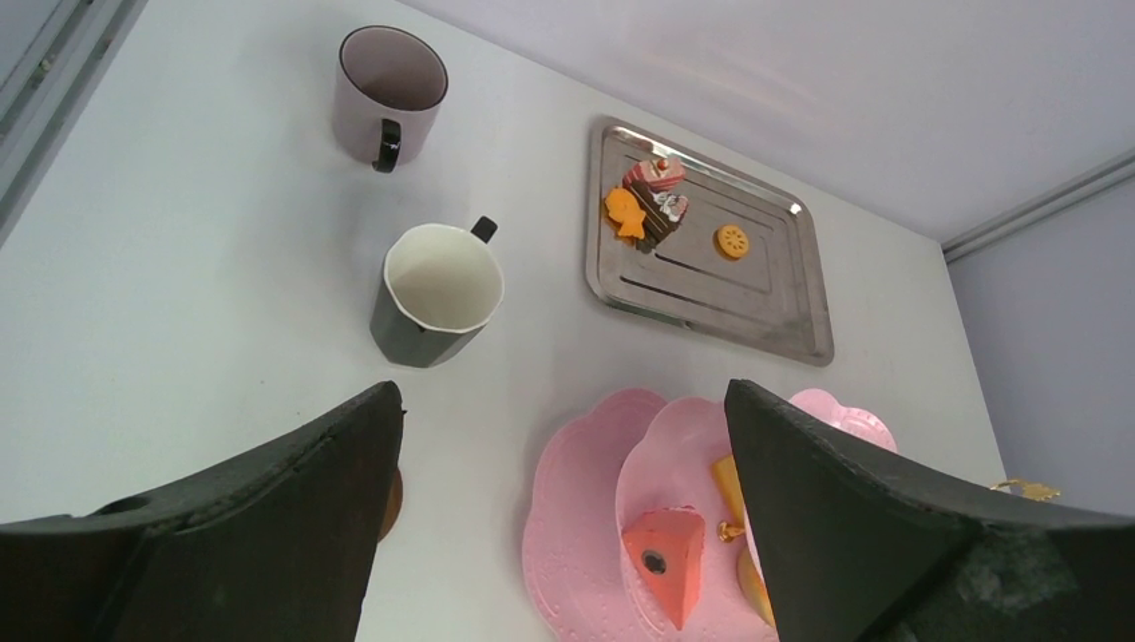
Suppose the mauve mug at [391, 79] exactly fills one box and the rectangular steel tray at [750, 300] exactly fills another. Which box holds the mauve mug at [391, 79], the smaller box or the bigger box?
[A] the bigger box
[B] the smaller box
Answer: [B] the smaller box
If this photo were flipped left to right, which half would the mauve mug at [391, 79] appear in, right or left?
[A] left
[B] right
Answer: [B] right
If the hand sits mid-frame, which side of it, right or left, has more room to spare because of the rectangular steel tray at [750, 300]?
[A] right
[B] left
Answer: [B] left
